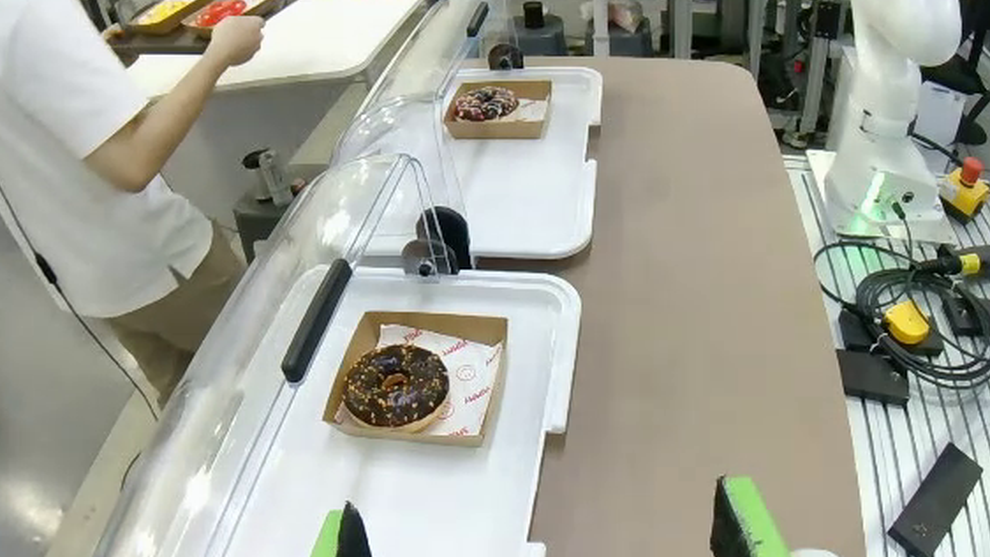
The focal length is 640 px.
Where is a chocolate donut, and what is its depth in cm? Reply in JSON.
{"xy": [397, 390], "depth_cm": 54.5}
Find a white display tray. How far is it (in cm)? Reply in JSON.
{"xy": [446, 510], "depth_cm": 48.0}
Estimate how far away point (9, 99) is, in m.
0.576
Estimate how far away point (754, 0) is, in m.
1.981
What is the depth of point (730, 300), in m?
0.614
